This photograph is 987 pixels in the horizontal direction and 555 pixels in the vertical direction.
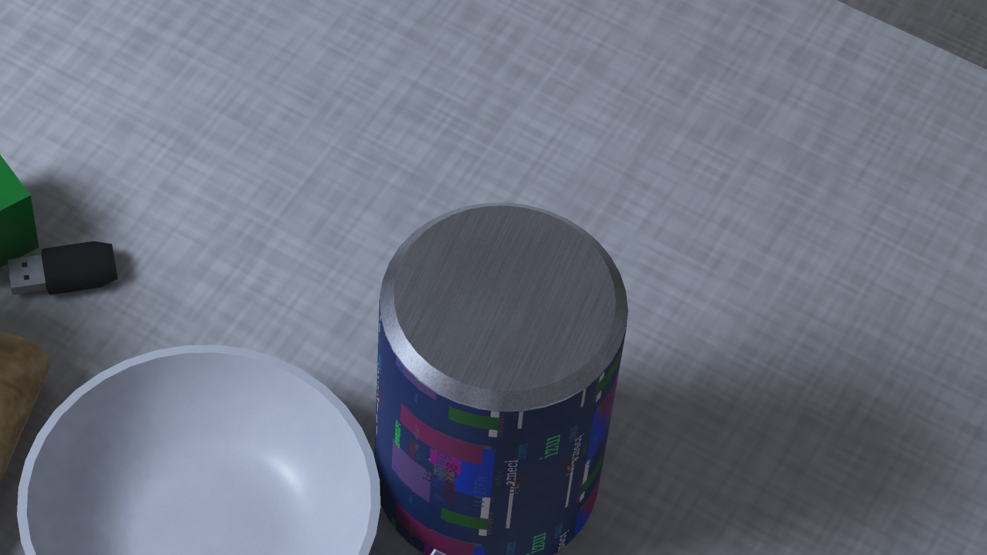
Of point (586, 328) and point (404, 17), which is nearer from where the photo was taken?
point (586, 328)

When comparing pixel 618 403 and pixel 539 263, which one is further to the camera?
pixel 618 403

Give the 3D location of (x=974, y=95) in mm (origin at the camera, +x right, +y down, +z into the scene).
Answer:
(178, -67, 973)

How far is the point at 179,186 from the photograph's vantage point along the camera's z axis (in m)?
0.93

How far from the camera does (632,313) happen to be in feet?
2.99

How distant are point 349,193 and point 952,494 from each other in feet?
0.77

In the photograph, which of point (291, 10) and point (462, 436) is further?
point (291, 10)

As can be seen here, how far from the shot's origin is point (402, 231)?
926 mm

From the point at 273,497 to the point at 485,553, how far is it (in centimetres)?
7.4

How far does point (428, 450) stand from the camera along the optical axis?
0.80m

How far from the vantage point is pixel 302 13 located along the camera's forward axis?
3.210 feet

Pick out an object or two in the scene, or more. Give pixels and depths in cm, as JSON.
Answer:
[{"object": "plug", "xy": [64, 269], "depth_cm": 89.9}]

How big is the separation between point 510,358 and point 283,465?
126mm

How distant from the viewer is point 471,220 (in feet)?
2.61

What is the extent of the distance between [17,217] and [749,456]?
0.853 ft

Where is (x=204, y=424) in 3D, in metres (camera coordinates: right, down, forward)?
(-0.095, 0.048, 0.867)

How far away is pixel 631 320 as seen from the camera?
91.0 centimetres

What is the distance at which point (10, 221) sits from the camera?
35.12 inches
